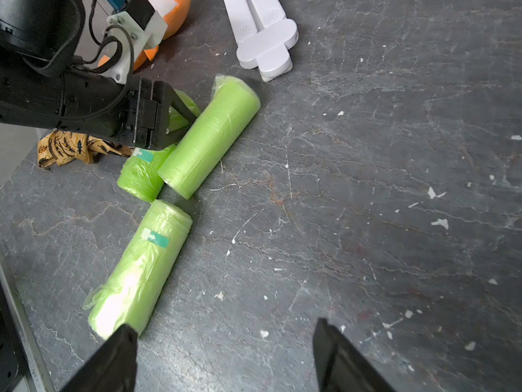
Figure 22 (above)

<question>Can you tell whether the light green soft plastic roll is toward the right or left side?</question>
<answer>left</answer>
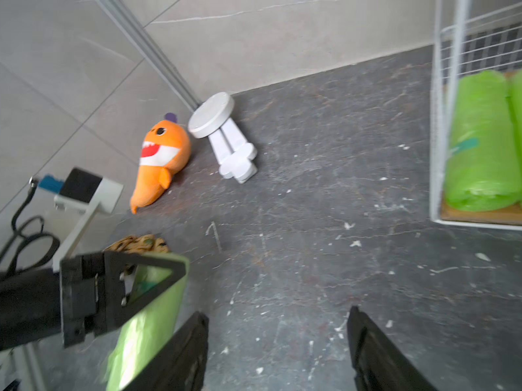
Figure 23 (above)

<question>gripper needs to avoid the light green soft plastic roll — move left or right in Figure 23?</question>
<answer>left</answer>
